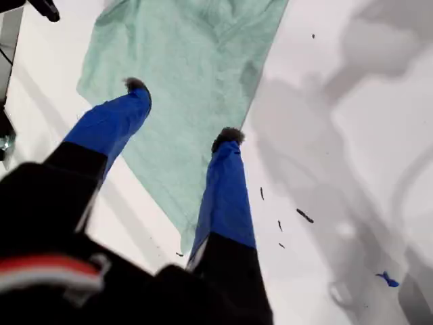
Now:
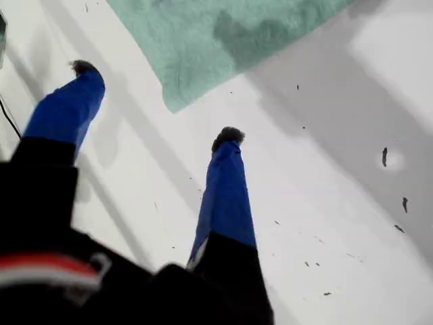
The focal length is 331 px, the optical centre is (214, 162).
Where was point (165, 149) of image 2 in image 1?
[126, 210]
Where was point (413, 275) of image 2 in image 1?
[297, 269]
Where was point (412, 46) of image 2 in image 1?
[258, 111]
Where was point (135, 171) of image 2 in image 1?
[103, 235]
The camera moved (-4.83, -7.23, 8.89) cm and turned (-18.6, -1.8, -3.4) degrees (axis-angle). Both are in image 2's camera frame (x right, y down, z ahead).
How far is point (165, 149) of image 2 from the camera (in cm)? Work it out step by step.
Same point in image 1: (126, 210)
Lens distortion: small
With the camera's turn undone = (126, 210) rotated by (18.6, 1.8, 3.4) degrees = (137, 97)
Disparity in y = 97 − 149 = -52 px
Pixels from centre = 97 − 162 = -65 px
Depth = (focal length × move down − pixels from centre × move ahead) ÷ disparity = (331 × (-7.23) − (-65) × 8.89) ÷ (-52) = (-2393.13 − (-577.85)) ÷ (-52) = -1815.28 ÷ (-52) = 34.9 cm
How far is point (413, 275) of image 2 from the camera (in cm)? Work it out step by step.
Same point in image 1: (297, 269)
Lens distortion: small
With the camera's turn undone = (297, 269) rotated by (18.6, 1.8, 3.4) degrees = (301, 163)
Disparity in x = 301 − 413 = -112 px
Pixels from centre = 301 − 214 = 87 px
Depth = (focal length × move right − pixels from centre × move ahead) ÷ disparity = (331 × (-4.83) − 87 × 8.89) ÷ (-112) = (-1598.73 − 773.43) ÷ (-112) = -2372.16 ÷ (-112) = 21.2 cm
